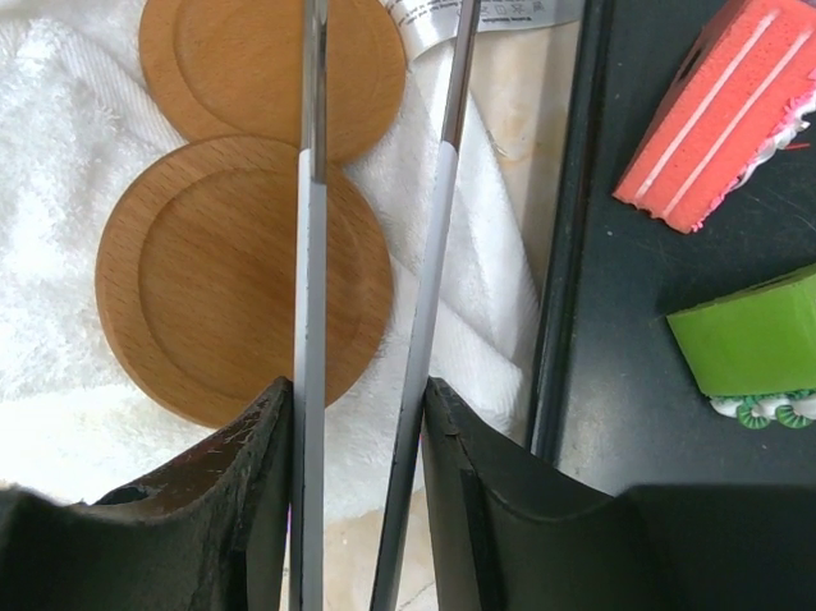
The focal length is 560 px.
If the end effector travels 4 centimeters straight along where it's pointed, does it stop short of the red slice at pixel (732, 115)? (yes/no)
yes
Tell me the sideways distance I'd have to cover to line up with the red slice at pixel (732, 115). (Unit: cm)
11.5 to the right
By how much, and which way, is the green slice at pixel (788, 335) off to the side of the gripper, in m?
0.116 to the right
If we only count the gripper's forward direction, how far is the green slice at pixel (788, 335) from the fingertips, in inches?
0.4
